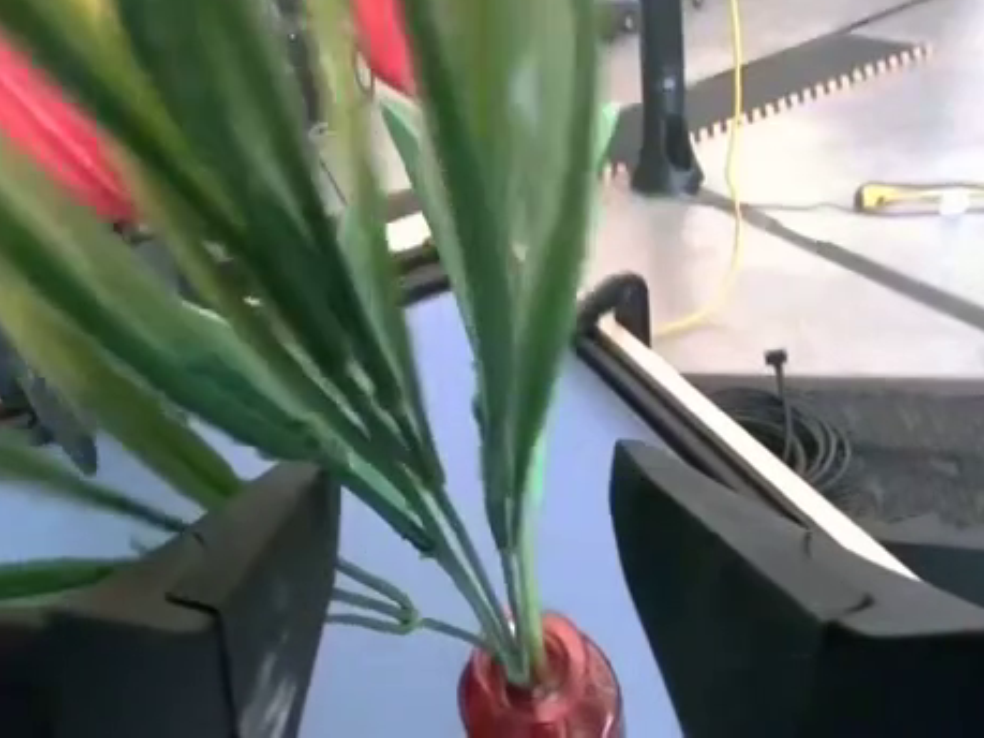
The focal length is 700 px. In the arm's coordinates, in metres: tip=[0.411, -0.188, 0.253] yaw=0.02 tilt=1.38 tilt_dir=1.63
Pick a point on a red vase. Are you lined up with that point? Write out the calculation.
Red vase: at (569, 706)
Where the gripper would land if lowered straight down: below the picture
Error right in the picture ~ 0.008 m
Error up in the picture ~ 0.038 m
Picture right, in the arm's axes = (cos(yaw), sin(yaw)) = (cos(0.02), sin(0.02)) = (1.000, 0.020)
Picture up, in the arm's axes = (-sin(yaw), cos(yaw)) = (-0.020, 1.000)
Move = error right * picture right + error up * picture up = 0.008 * (1.000, 0.020) + 0.038 * (-0.020, 1.000) = (0.007, 0.038) m
New position = tip + move = (0.411, -0.188) + (0.007, 0.038) = (0.418, -0.150) m
Length of the move = sqrt(0.007**2 + 0.038**2) = 0.039 m
Lined up (within 0.02 m)? 0.039 >= 0.02, so no
